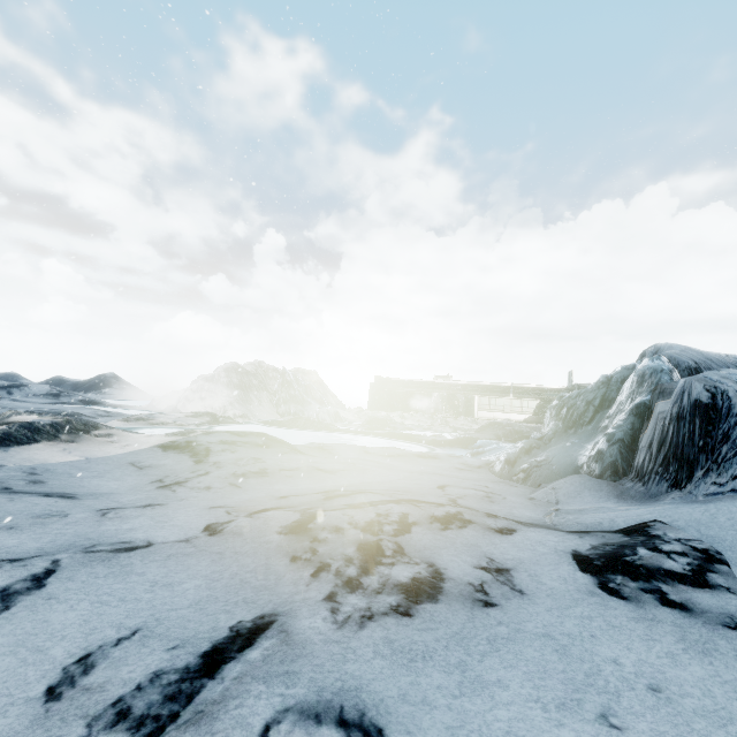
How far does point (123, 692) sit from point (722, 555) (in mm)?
6653

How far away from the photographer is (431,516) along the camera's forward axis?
582cm

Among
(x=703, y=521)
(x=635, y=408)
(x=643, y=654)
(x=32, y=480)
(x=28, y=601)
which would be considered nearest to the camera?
(x=643, y=654)

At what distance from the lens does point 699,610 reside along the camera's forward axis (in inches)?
149

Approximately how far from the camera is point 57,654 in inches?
115

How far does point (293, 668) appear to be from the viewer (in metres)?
2.74

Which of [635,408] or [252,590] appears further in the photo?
[635,408]

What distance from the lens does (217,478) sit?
8930 mm

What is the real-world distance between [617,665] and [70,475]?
10.7 m

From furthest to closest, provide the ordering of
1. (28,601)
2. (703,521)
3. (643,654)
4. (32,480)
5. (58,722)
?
(32,480)
(703,521)
(28,601)
(643,654)
(58,722)

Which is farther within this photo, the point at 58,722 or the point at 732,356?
the point at 732,356

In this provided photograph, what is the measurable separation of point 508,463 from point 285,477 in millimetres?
7446

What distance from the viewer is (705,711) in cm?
266

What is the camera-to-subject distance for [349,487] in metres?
9.34

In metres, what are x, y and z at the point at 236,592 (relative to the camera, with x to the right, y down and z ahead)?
(-1.39, 2.37, 3.89)

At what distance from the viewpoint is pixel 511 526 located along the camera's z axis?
6031 millimetres

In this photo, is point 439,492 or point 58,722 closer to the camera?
point 58,722

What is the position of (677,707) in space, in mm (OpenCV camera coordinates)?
(2258, 2477, 2691)

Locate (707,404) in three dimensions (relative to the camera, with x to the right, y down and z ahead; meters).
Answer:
(6.82, 0.73, 7.41)

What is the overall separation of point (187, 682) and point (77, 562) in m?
2.65

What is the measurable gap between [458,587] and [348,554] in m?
1.36

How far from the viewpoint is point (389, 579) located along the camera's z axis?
4.03 m

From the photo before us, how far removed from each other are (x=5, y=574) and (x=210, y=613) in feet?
7.55
